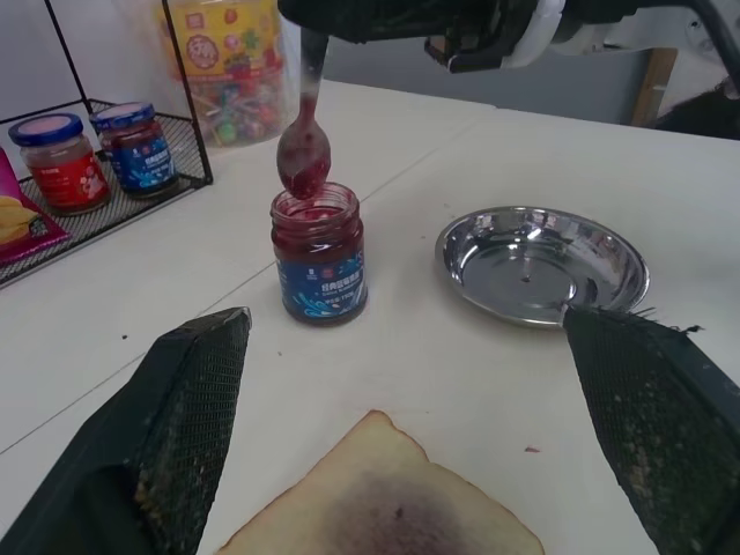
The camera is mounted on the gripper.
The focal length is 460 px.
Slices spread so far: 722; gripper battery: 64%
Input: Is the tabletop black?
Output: No, the tabletop is white.
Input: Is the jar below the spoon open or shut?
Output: Open, with no lid on
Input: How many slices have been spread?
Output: 722 slices have been spread so far.
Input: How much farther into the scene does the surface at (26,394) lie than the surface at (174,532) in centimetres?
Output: 20.1
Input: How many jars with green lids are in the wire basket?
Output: There are two jars in the wire basket, but their lids are blue, not green.
